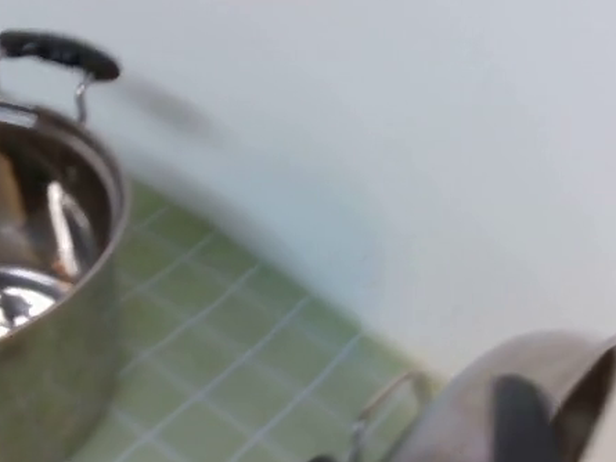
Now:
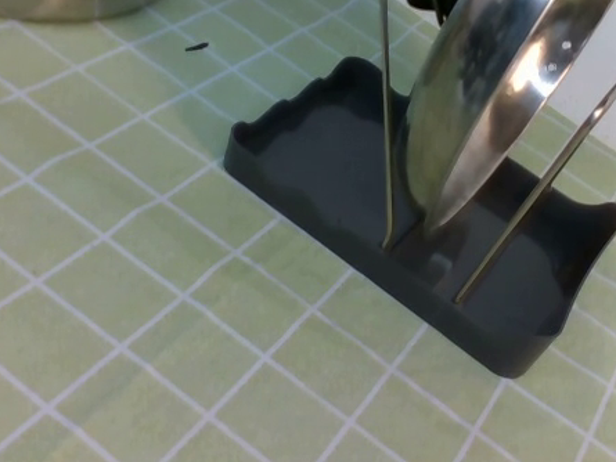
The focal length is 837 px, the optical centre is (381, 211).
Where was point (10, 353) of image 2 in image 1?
out of view
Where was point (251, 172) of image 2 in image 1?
out of view
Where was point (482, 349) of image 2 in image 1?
out of view
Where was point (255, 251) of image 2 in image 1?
out of view
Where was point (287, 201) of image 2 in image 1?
out of view
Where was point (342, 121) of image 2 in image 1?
out of view
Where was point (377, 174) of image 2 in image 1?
out of view
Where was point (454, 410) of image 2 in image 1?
out of view
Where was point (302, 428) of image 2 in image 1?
out of view
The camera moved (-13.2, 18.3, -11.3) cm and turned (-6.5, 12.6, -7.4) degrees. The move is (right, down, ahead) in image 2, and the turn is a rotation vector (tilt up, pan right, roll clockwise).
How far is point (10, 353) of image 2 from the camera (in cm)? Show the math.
In image 1: out of view, so can't triangulate
Depth ≈ 34.6 cm
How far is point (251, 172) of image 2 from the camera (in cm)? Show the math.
In image 1: out of view, so can't triangulate
Depth ≈ 45.4 cm
